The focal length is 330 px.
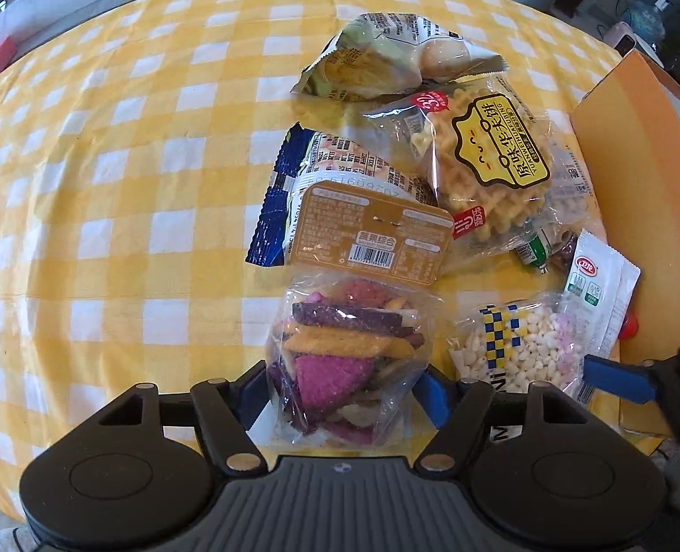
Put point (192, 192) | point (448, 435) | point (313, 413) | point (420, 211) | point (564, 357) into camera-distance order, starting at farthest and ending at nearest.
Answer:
point (192, 192) > point (564, 357) > point (420, 211) > point (313, 413) > point (448, 435)

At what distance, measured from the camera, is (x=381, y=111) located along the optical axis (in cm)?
17.1

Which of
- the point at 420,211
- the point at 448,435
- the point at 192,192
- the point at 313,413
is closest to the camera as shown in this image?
the point at 448,435

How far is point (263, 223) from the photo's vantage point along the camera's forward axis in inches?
6.14

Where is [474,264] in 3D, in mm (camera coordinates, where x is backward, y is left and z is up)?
(-193, -83, 7)

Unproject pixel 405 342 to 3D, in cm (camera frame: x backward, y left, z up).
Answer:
(-11.8, -2.4, -2.4)

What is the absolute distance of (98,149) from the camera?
7.57 inches

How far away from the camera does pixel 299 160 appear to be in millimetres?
157

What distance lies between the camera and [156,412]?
7.3cm

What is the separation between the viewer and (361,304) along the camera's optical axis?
121 mm

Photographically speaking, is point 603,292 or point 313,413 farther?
point 603,292

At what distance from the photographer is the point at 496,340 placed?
0.523 feet

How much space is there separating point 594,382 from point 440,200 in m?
0.135

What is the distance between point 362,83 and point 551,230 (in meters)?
0.154

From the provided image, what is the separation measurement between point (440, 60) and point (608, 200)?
0.187 meters

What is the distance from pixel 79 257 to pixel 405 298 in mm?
210

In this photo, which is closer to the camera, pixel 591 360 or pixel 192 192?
pixel 591 360

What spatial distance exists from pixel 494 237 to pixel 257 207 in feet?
0.456

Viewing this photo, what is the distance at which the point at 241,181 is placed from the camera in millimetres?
194

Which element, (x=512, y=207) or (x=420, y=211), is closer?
(x=420, y=211)

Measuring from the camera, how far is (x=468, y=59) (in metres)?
0.138

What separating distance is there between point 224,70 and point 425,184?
18.5 cm

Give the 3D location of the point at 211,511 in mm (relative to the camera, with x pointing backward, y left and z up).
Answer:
(-44, 23, -41)
